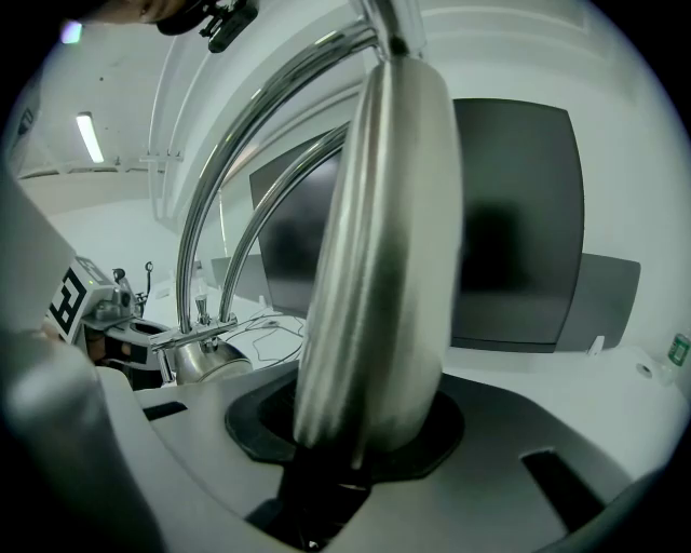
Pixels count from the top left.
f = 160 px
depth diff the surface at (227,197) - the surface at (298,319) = 693 mm
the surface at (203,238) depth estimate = 1902 mm
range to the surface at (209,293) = 1011 mm
